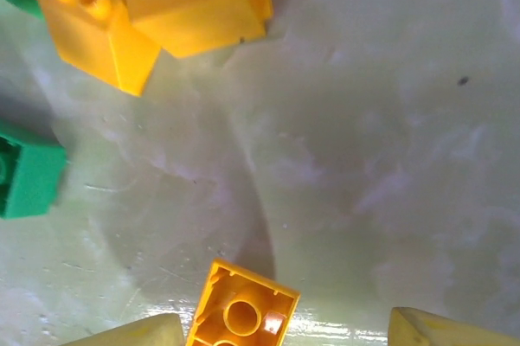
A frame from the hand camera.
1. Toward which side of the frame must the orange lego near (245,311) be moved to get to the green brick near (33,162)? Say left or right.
Left.
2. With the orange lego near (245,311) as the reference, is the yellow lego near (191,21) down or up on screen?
Up.
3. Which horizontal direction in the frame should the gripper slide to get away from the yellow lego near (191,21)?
Right.
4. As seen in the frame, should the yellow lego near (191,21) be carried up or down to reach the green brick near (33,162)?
Down.
